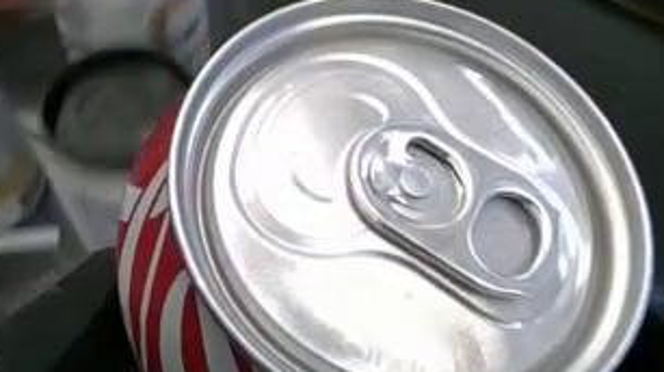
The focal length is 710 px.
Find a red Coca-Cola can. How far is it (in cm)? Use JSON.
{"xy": [386, 238], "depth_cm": 7.3}
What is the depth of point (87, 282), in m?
0.091
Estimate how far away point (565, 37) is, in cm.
46.0
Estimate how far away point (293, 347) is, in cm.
6.8
